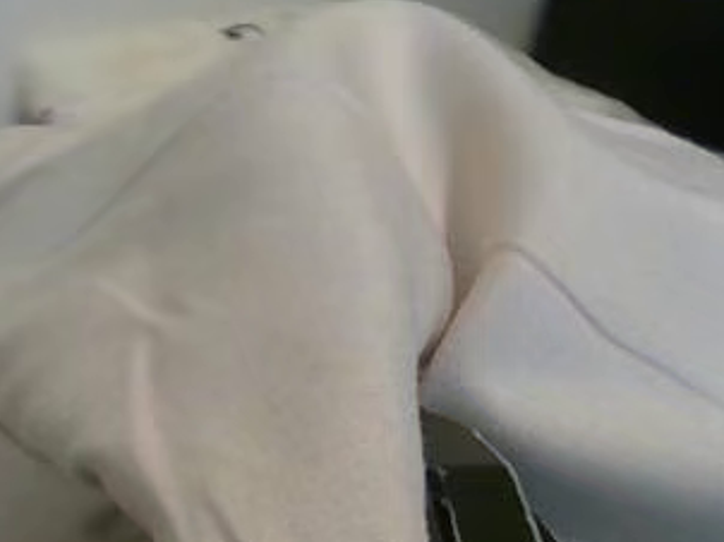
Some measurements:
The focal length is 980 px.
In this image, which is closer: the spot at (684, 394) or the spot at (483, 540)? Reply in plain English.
Looks like the spot at (483, 540).

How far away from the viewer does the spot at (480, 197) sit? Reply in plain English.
4.7 in, roughly.

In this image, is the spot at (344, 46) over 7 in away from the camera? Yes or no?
No.

